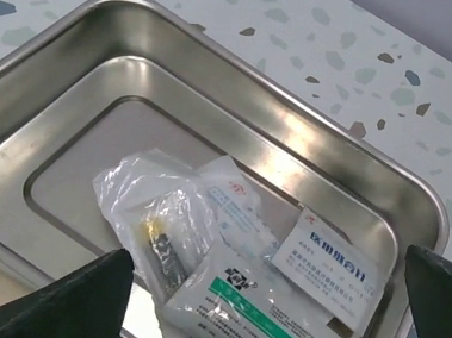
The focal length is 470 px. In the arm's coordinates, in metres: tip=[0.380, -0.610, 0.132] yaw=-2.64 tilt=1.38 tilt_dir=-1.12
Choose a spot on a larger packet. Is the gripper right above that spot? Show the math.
Larger packet: at (265, 308)
Spot straight below the gripper: (230, 322)
Gap right in the picture ≈ 0.017 m
Gap up in the picture ≈ 0.008 m
Picture right, in the arm's axes = (cos(yaw), sin(yaw)) = (cos(-2.64), sin(-2.64)) = (-0.877, -0.481)
Picture up, in the arm's axes = (-sin(yaw), cos(yaw)) = (0.481, -0.877)
Move = gap right * picture right + gap up * picture up = 0.017 * (-0.877, -0.481) + 0.008 * (0.481, -0.877) = (-0.011, -0.015) m
New position = tip + move = (0.380, -0.610) + (-0.011, -0.015) = (0.369, -0.625) m
Length of the move = sqrt((-0.011)^2 + (-0.015)^2) = 0.019 m
Lined up (within 0.02 m)? 0.019 < 0.02, so yes
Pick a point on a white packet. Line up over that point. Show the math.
White packet: at (326, 262)
Spot straight below the gripper: (230, 322)
Gap right in the picture ≈ 0.053 m
Gap up in the picture ≈ 0.038 m
Picture right, in the arm's axes = (cos(yaw), sin(yaw)) = (cos(-2.64), sin(-2.64)) = (-0.877, -0.481)
Picture up, in the arm's axes = (-sin(yaw), cos(yaw)) = (0.481, -0.877)
Move = gap right * picture right + gap up * picture up = 0.053 * (-0.877, -0.481) + 0.038 * (0.481, -0.877) = (-0.028, -0.059) m
New position = tip + move = (0.380, -0.610) + (-0.028, -0.059) = (0.352, -0.669) m
Length of the move = sqrt((-0.028)^2 + (-0.059)^2) = 0.065 m
Lined up already (within 0.02 m)? 0.065 >= 0.02, so no
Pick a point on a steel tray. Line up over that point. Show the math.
Steel tray: at (50, 45)
Spot straight below the gripper: (230, 322)
Gap right in the picture ≈ -0.109 m
Gap up in the picture ≈ 0.130 m
Picture right, in the arm's axes = (cos(yaw), sin(yaw)) = (cos(-2.64), sin(-2.64)) = (-0.877, -0.481)
Picture up, in the arm's axes = (-sin(yaw), cos(yaw)) = (0.481, -0.877)
Move = gap right * picture right + gap up * picture up = -0.109 * (-0.877, -0.481) + 0.130 * (0.481, -0.877) = (0.158, -0.062) m
New position = tip + move = (0.380, -0.610) + (0.158, -0.062) = (0.538, -0.672) m
Length of the move = sqrt(0.158^2 + (-0.062)^2) = 0.170 m
Lined up already (within 0.02 m)? 0.170 >= 0.02, so no
